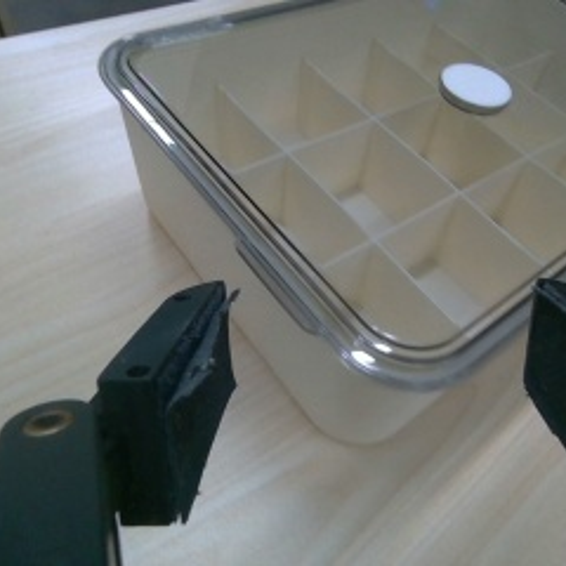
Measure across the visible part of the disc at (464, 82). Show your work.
Physical span ≈ 3.7 cm
Opposite edges: (441, 71), (508, 105)
Apparent span = √((508 - 441)² + (105 - 71)²) = 75 px
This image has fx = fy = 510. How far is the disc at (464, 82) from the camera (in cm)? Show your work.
Distance from the camera = focal length × physical span / apparent span = 510 × 3.7 / 75 = 25.2 cm
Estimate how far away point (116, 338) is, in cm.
22.7
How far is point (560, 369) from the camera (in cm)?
8.9
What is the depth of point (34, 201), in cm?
26.4
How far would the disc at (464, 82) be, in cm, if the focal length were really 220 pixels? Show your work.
Distance from the camera = focal length × physical span / apparent span = 220 × 3.7 / 75 = 10.9 cm
